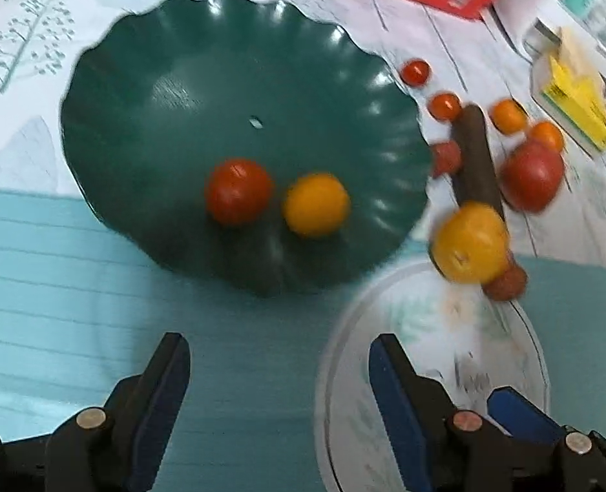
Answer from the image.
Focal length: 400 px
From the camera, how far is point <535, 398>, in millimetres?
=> 252
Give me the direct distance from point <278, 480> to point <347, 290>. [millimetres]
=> 114
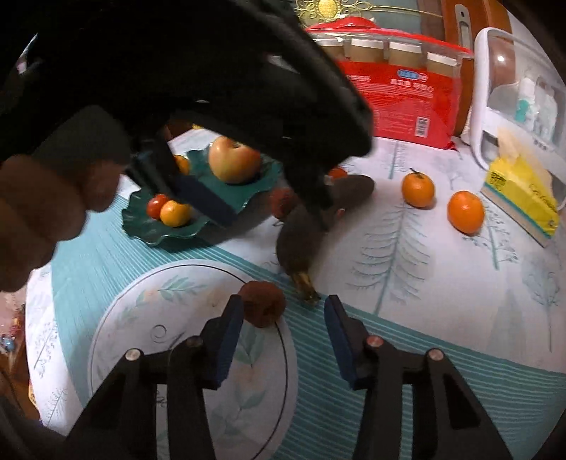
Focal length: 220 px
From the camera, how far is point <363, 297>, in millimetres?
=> 144
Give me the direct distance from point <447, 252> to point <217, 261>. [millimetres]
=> 211
